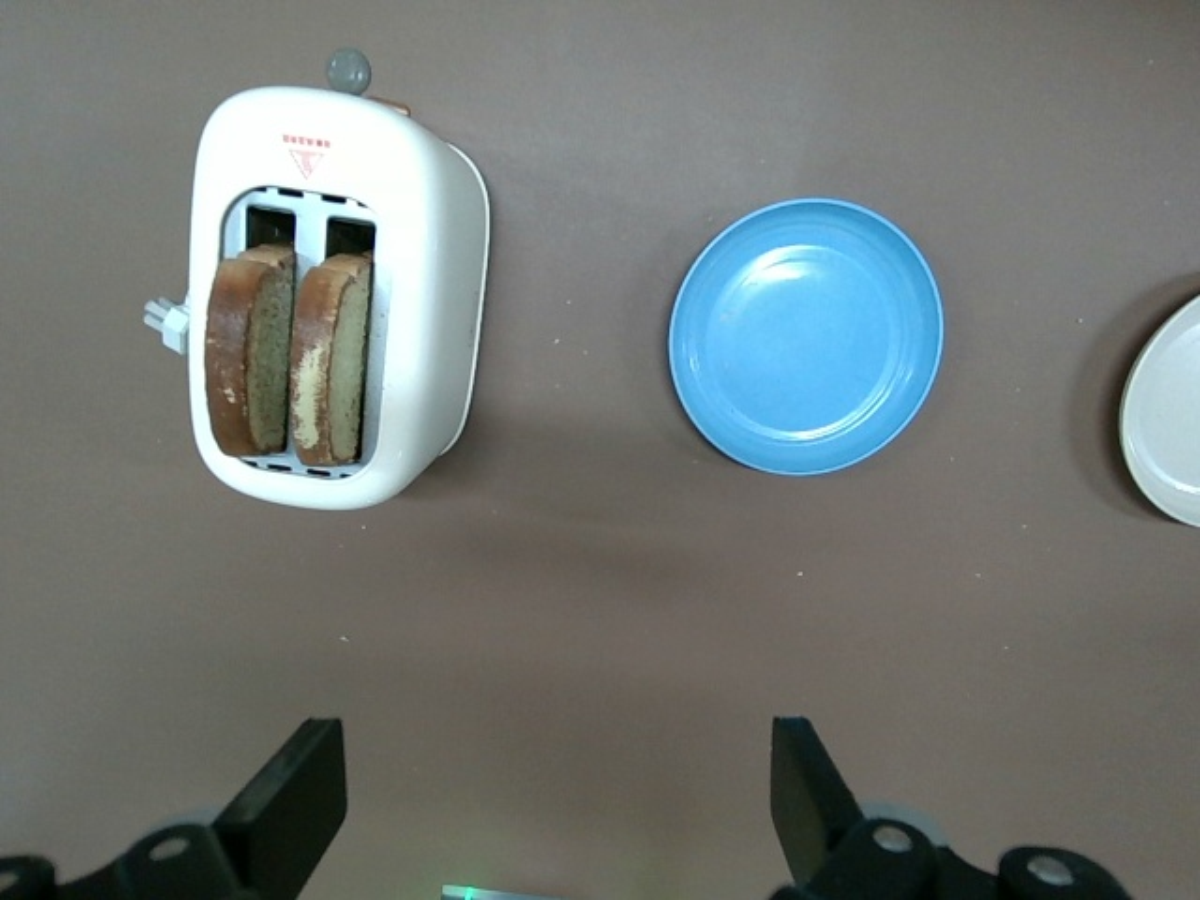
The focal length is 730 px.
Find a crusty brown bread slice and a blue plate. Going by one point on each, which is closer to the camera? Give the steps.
Crusty brown bread slice: at (248, 332), depth ≈ 33.6 cm
Blue plate: at (807, 319), depth ≈ 53.4 cm
Compare the depths: 33.6 < 53.4
Closer to the camera: crusty brown bread slice
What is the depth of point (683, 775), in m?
0.636
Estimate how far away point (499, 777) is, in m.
0.636
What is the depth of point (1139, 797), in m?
0.645
